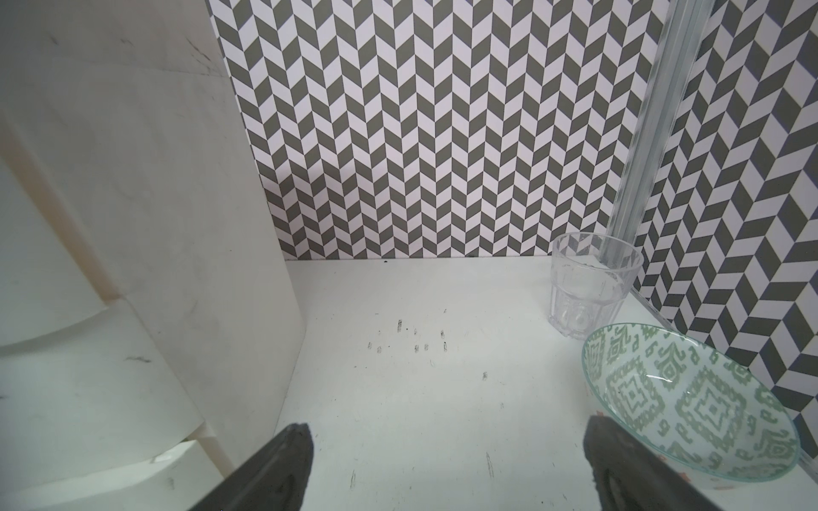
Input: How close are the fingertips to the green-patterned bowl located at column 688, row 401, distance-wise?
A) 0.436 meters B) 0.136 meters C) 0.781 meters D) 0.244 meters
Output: D
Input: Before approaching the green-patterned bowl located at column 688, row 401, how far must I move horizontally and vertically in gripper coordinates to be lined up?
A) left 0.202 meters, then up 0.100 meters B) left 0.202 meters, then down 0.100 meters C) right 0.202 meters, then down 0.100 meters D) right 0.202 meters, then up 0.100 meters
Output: C
